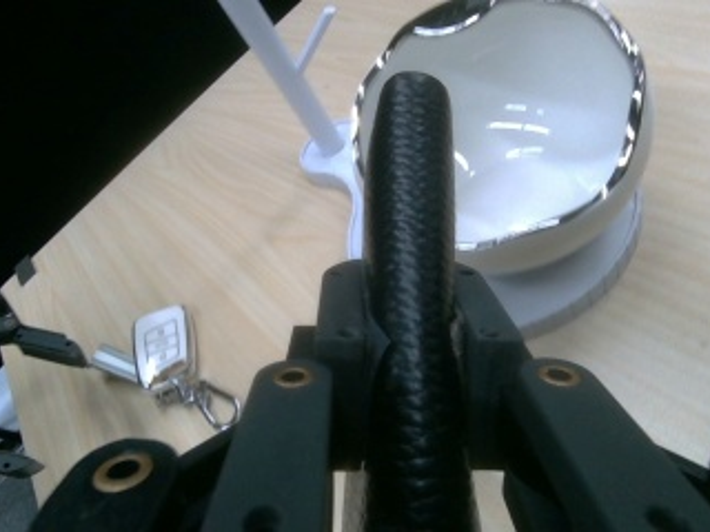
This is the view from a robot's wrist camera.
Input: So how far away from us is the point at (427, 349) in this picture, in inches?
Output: It's 3.3 in away.
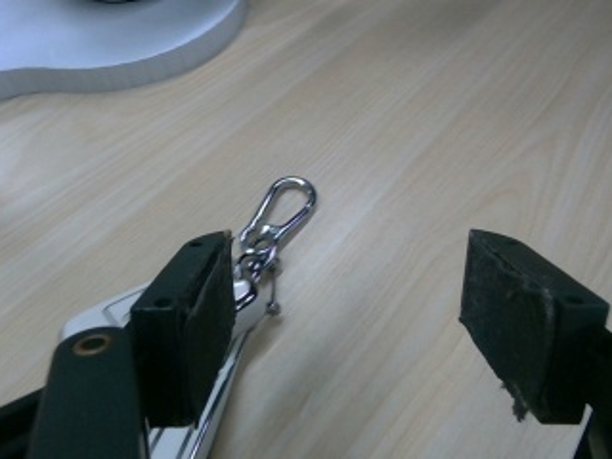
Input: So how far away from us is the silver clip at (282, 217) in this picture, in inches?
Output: It's 7.3 in away.
